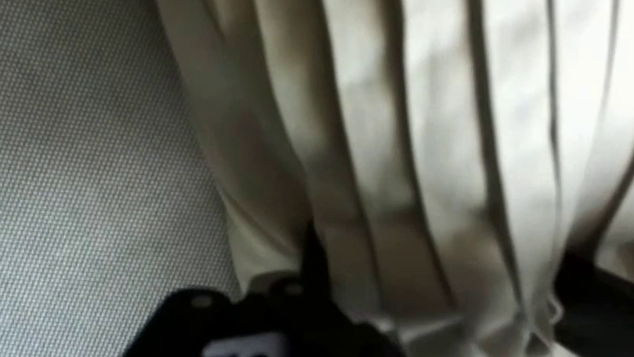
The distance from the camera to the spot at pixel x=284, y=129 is 0.134 meters.
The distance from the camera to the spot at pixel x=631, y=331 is 0.100 meters.
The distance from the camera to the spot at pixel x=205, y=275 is 0.199 meters.
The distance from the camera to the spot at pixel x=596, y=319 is 0.130 meters.
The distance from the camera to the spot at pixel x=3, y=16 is 0.174 meters.
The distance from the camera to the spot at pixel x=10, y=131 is 0.179 meters.
